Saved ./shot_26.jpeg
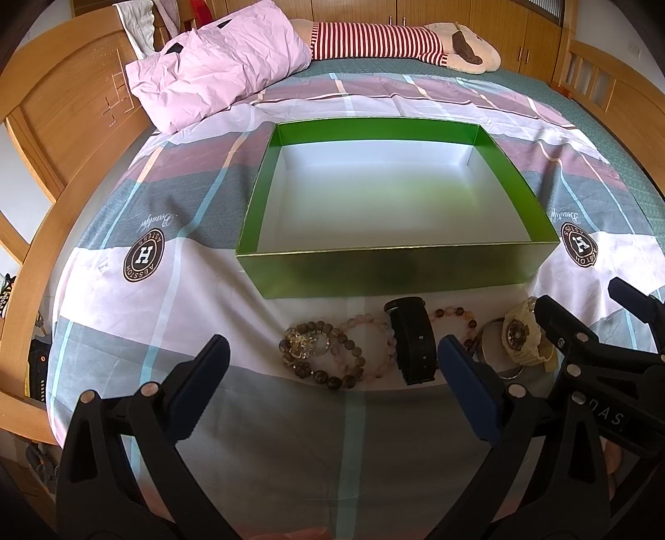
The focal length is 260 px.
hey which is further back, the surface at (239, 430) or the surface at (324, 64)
the surface at (324, 64)
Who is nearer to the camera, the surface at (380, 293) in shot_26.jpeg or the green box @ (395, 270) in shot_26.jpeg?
the green box @ (395, 270) in shot_26.jpeg
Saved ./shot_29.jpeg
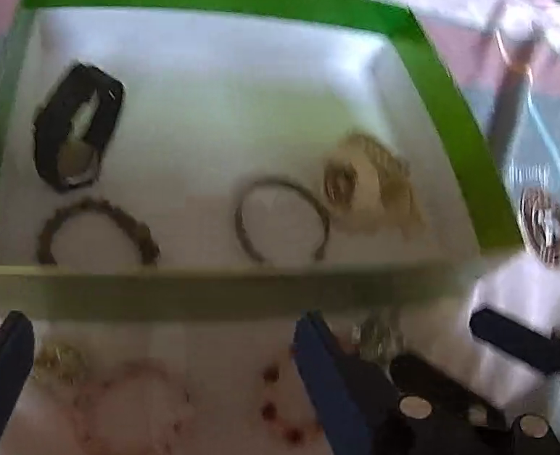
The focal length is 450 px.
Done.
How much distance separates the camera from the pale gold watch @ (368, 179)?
~9.9 inches
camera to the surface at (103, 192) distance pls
~9.3 inches
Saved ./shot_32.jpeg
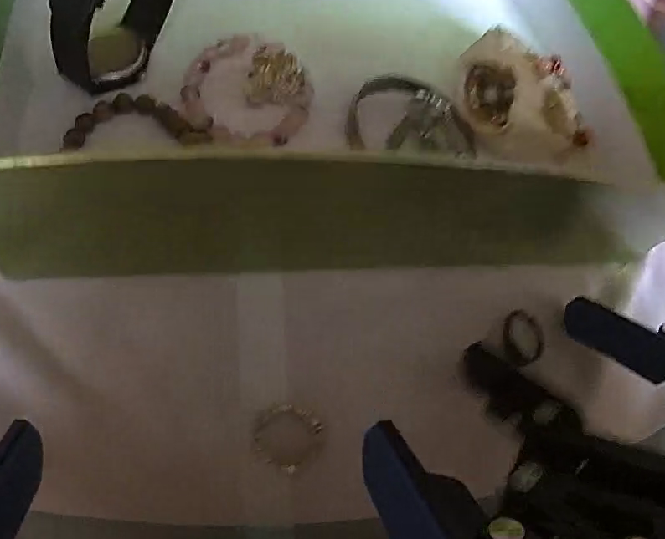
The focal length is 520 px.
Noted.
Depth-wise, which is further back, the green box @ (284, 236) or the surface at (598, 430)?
the surface at (598, 430)
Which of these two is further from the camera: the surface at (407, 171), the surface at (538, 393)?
the surface at (538, 393)
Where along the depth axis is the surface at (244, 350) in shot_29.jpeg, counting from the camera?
~8.8 inches
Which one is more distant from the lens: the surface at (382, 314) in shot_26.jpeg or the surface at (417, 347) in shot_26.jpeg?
the surface at (382, 314) in shot_26.jpeg
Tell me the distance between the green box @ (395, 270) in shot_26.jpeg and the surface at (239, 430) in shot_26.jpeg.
~7.2 inches
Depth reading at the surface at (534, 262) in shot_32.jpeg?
~8.1 inches
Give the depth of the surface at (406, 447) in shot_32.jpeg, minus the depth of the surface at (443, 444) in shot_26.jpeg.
-1.8 inches
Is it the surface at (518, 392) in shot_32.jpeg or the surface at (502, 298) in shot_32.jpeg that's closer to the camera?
the surface at (518, 392) in shot_32.jpeg
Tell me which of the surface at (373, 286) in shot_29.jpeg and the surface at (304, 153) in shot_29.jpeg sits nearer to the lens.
the surface at (373, 286) in shot_29.jpeg
